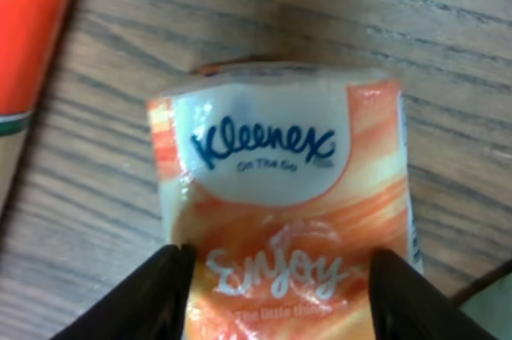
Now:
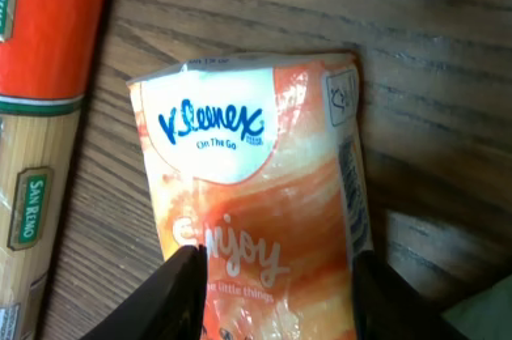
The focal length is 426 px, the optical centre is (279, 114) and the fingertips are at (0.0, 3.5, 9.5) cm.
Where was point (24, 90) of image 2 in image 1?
out of view
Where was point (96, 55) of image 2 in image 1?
[55, 56]
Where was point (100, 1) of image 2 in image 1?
out of view
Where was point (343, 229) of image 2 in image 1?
[406, 242]
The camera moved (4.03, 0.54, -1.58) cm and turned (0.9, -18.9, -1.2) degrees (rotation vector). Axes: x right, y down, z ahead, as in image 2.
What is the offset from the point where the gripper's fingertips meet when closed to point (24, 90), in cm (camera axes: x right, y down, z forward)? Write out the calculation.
Same point in image 1: out of view, so can't triangulate
Depth ≈ 12.2 cm
Right of the camera = (x − centre x) × depth ÷ focal length = (24 − 279) × 12.2 ÷ 426 = -7.3 cm
Down from the camera = (y − centre y) × depth ÷ focal length = (90 − 114) × 12.2 ÷ 426 = -0.7 cm
Offset = (right, down, depth) − fingertips = (-7.3, -0.7, 12.2) − (0.0, 3.5, 9.5) = (-7.3, -4.2, 2.7) cm
Between the fingers? no
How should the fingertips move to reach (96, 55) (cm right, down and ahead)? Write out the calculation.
Same point in image 1: (55, 56)
Lens distortion: small
Corrected for the turn = (55, 56) rotated by (-0.9, 18.9, 1.2) degrees = (214, 66)
Parallax in x = 214 − 96 = 118 px
Pixels from centre = 214 − 279 = -65 px
Depth = (focal length × move right − pixels from centre × move ahead) ÷ parallax = (426 × 4.03 − (-65) × (-1.58)) ÷ 118 = (1716.78 − 102.7) ÷ 118 = 1614.08 ÷ 118 = 13.7 cm
Right of the camera = (x − centre x) × depth ÷ focal length = (96 − 279) × 13.7 ÷ 426 = -5.9 cm
Down from the camera = (y − centre y) × depth ÷ focal length = (55 − 114) × 13.7 ÷ 426 = -1.9 cm
Offset = (right, down, depth) − fingertips = (-5.9, -1.9, 13.7) − (0.0, 3.5, 9.5) = (-5.9, -5.4, 4.2) cm
Between the fingers? no
